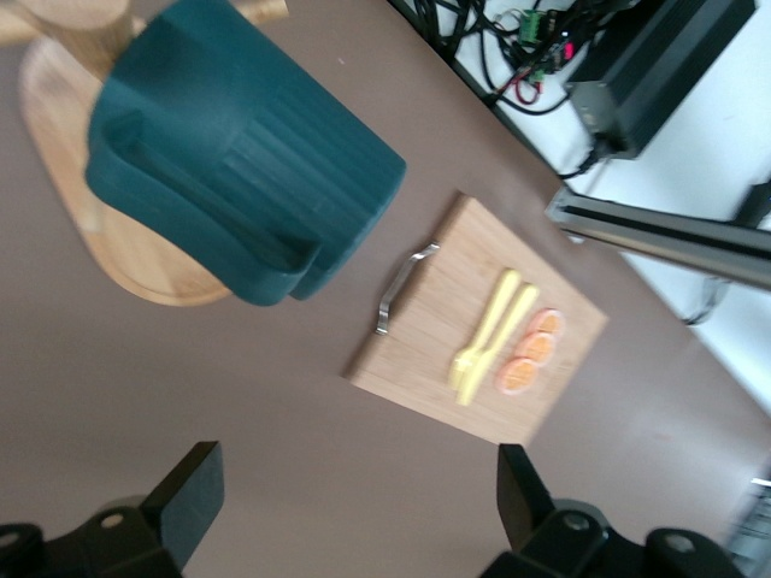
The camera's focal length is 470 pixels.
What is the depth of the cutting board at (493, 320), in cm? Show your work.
Physical size ≈ 23.6 cm
Endpoints: (432, 417), (536, 254)
Apparent size = sqrt((536 - 432)^2 + (417 - 254)^2) = 193 px
Distance = focal length * physical size / apparent size = 470 * 23.6 / 193 = 57.5 cm
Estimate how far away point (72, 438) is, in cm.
39.8
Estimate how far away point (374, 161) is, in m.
0.176
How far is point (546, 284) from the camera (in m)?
0.595
